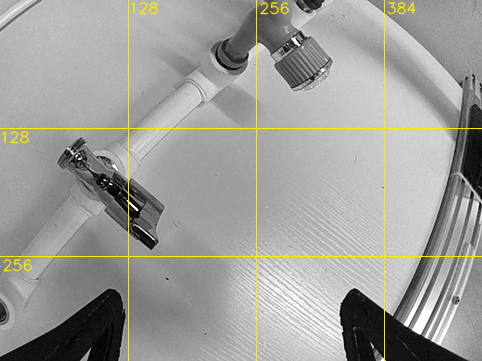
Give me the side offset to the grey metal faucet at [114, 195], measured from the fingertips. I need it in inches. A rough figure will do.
left by 3 in
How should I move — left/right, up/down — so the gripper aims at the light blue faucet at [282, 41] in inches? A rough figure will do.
right by 1 in, then up by 4 in
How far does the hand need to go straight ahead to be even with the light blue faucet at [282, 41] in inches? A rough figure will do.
roughly 5 in
